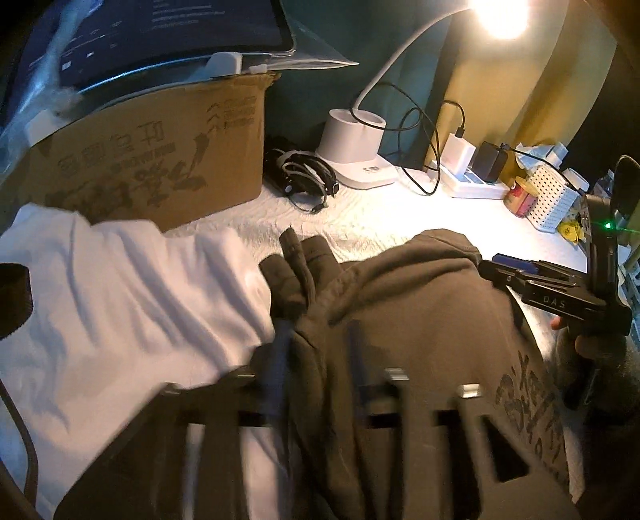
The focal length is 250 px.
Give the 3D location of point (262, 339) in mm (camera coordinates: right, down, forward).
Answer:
(-32, 43, 133)

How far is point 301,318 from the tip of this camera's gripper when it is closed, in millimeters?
11

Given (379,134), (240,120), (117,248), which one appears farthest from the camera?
(379,134)

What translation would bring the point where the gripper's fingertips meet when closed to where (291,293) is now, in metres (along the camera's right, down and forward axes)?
(-0.017, -0.017, 0.018)

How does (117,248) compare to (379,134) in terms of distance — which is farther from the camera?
(379,134)

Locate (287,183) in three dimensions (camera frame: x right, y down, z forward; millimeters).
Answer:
(-33, -85, 248)

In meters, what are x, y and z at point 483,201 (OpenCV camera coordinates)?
(0.275, -0.106, 0.336)

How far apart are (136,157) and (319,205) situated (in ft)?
0.590

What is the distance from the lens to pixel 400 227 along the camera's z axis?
0.252 m

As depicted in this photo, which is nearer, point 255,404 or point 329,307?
point 255,404

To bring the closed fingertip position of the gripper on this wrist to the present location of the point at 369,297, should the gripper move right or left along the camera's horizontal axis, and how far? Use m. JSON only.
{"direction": "right", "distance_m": 0.032}

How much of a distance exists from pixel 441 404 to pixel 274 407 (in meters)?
0.050

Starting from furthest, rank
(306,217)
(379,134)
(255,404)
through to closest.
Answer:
(379,134), (306,217), (255,404)

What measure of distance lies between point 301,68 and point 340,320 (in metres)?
0.187

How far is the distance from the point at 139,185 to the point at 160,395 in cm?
16.4

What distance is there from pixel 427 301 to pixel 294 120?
0.273 metres

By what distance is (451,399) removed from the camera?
0.059 m

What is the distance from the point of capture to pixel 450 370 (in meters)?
0.127

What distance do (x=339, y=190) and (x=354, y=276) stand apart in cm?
15.7

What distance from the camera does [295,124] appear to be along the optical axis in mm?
291

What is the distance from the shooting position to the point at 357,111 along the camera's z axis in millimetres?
282

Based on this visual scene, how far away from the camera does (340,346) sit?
12.8cm

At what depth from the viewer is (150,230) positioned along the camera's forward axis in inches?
5.31

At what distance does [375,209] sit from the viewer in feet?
0.877

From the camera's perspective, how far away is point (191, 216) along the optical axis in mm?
205

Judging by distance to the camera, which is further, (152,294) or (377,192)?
(377,192)

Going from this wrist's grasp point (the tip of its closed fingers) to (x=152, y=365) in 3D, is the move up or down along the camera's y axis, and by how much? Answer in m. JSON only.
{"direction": "down", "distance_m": 0.024}
